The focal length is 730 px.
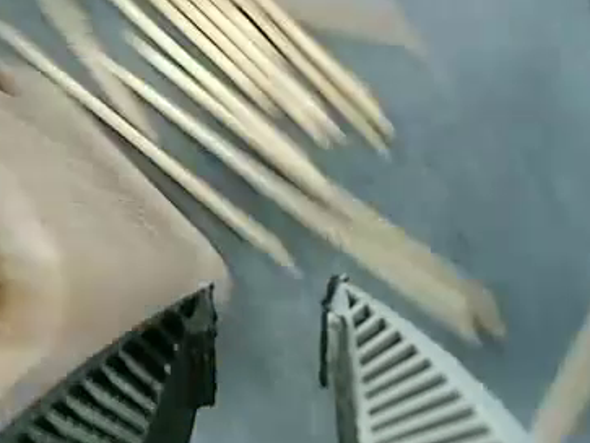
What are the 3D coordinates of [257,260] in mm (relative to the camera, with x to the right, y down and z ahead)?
(-16, 16, 307)

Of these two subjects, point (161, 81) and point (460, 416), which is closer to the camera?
point (460, 416)

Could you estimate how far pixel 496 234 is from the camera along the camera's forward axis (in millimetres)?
293

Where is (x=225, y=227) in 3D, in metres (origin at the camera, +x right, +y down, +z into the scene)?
(-0.030, 0.003, 0.312)

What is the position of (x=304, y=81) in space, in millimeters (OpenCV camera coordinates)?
(4, -60, 315)

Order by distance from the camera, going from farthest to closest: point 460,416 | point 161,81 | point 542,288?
point 161,81
point 542,288
point 460,416

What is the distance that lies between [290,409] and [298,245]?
6.6cm

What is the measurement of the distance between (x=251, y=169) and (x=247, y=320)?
64mm

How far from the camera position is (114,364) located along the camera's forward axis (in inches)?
4.20

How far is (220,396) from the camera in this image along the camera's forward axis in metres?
0.303

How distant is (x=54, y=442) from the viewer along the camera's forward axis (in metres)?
0.090

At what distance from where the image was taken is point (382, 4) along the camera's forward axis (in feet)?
1.030

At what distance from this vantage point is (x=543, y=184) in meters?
0.293

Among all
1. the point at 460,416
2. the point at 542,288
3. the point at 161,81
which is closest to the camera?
the point at 460,416

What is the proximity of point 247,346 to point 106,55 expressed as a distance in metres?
0.149

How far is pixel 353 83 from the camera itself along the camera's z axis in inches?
12.24

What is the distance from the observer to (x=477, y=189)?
0.971 feet

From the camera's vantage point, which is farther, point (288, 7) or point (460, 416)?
point (288, 7)

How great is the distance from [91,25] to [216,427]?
0.628 ft

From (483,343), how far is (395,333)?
19.3cm

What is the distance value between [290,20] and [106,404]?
25.0cm

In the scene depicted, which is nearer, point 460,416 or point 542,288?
point 460,416

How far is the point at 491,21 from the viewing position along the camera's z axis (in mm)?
305
